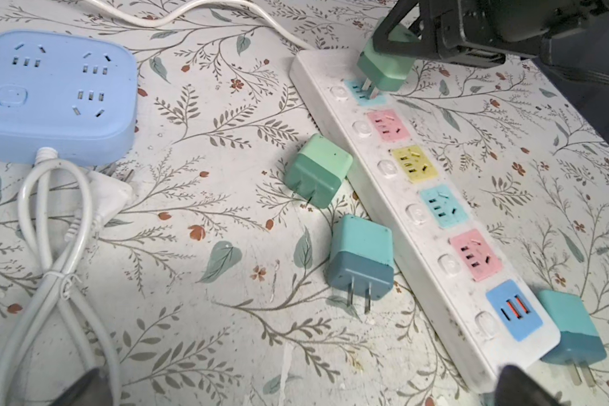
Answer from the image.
Suppose the image is mirrored across its horizontal midline. Is the white power strip then left or right of centre? Answer: Right
Taking min over x of the image's centre point and the white power strip, which would be picked, the object or the centre? Answer: The centre
If you convert top-origin pixel y to y-up coordinates using y' = height - y, which has the larger y', the white power strip or the plug? Answer: The plug
For the plug to stay on its side of the gripper but get farther away, must it move left or right in the camera's view? Answer: Right
